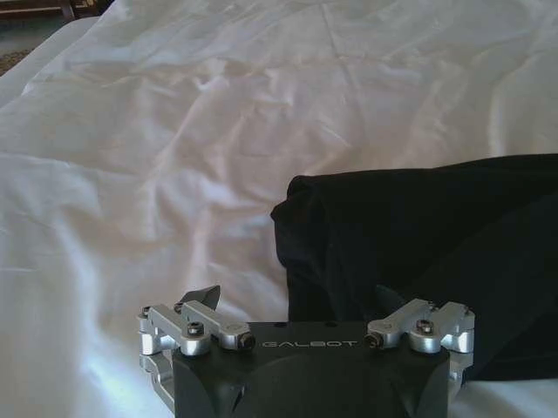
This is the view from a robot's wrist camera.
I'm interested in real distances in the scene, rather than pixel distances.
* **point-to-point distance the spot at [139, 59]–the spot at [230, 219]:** 45.3 centimetres
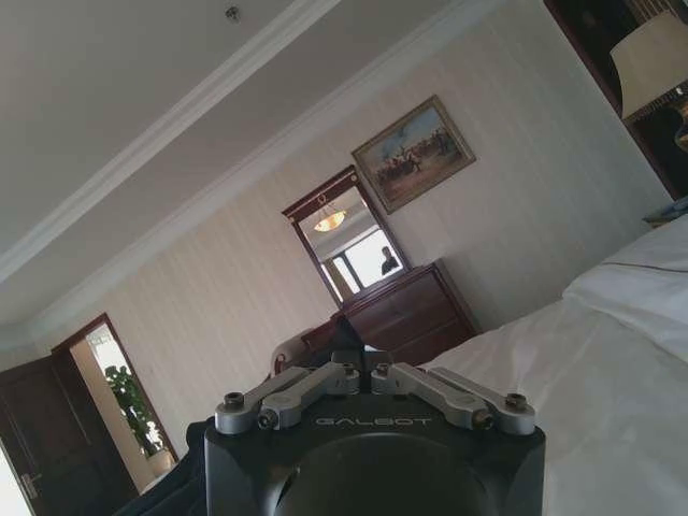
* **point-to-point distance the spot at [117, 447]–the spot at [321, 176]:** 368.0 centimetres
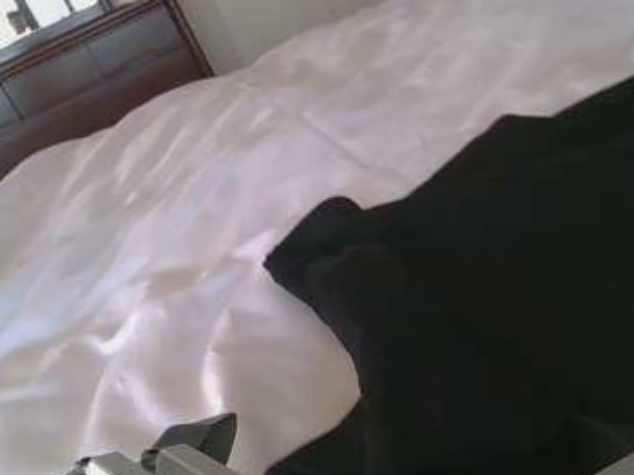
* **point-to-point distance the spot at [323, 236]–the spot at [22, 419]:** 18.3 centimetres
